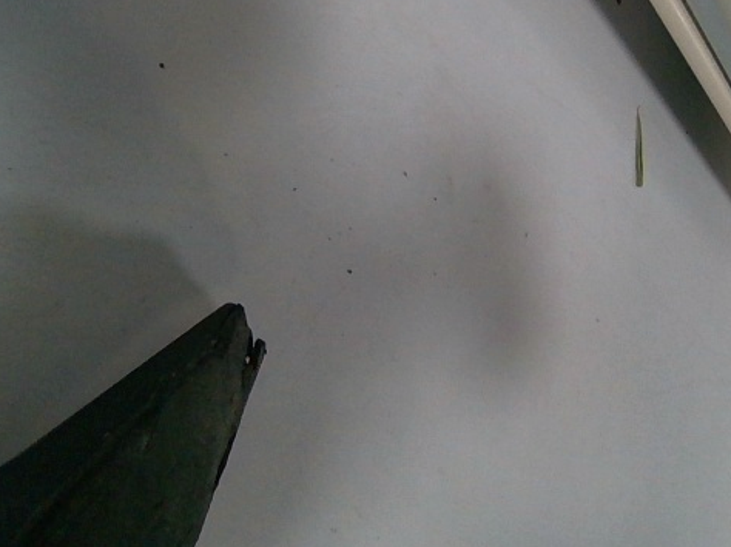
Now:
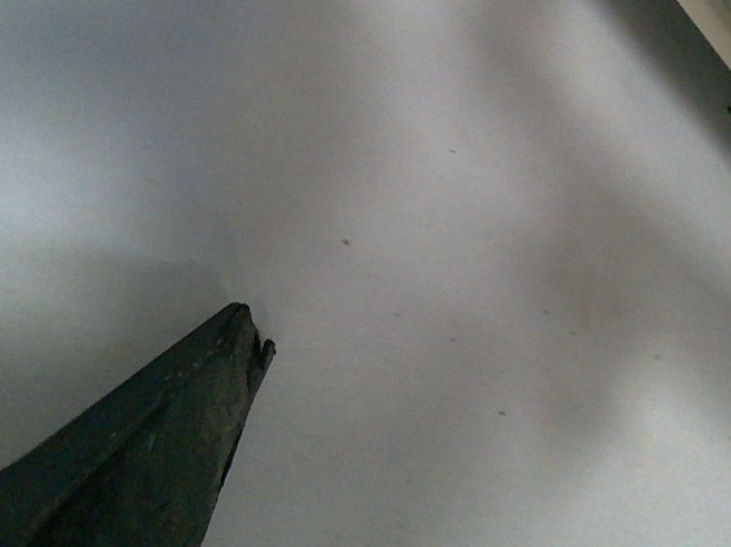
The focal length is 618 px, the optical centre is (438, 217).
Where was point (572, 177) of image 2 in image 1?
[441, 37]
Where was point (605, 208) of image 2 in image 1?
[477, 75]
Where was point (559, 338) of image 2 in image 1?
[418, 200]
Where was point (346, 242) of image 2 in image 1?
[159, 62]
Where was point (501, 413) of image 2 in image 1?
[349, 270]
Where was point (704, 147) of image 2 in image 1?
[588, 31]
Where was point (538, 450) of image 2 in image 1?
[391, 312]
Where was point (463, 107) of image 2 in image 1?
out of view
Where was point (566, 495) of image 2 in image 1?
[420, 359]
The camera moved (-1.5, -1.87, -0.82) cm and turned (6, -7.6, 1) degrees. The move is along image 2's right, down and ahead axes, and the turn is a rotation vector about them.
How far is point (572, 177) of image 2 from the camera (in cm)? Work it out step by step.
Same point in image 1: (441, 37)
Lens distortion: small
Without the rotation = (441, 37) rotated by (-6, 7.6, -1) degrees = (520, 103)
Disparity in y = 103 - 177 = -74 px
Pixels from centre = 103 - 217 = -114 px
Depth = (focal length × move down - pixels from centre × move ahead) / disparity = (618 × (-1.87) - (-114) × (-0.82)) / (-74) = (-1155.66 - 93.48) / (-74) = -1249.14 / (-74) = 16.9 cm
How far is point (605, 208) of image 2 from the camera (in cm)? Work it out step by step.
Same point in image 1: (477, 75)
Lens distortion: small
Without the rotation = (477, 75) rotated by (-6, 7.6, -1) degrees = (557, 139)
Disparity in y = 139 - 208 = -69 px
Pixels from centre = 139 - 217 = -78 px
Depth = (focal length × move down - pixels from centre × move ahead) / disparity = (618 × (-1.87) - (-78) × (-0.82)) / (-69) = (-1155.66 - 63.96) / (-69) = -1219.62 / (-69) = 17.7 cm
